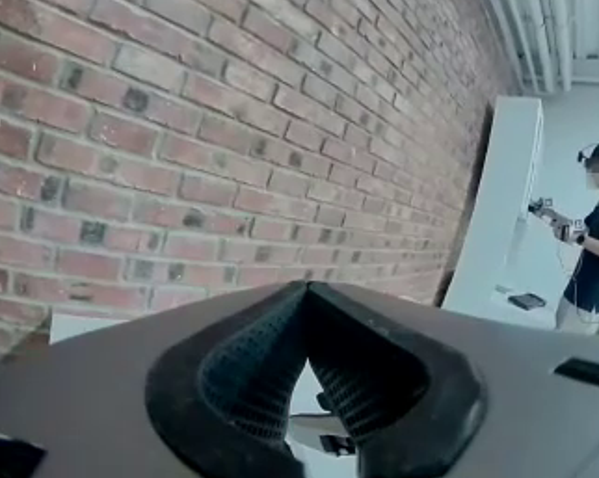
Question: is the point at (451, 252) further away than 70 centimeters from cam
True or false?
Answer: True.

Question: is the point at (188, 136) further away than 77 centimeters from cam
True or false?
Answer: False.

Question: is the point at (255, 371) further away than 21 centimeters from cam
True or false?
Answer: False.

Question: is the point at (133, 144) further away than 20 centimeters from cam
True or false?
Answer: True.

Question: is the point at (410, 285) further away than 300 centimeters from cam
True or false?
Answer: False.

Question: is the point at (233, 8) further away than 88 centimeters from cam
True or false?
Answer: False.

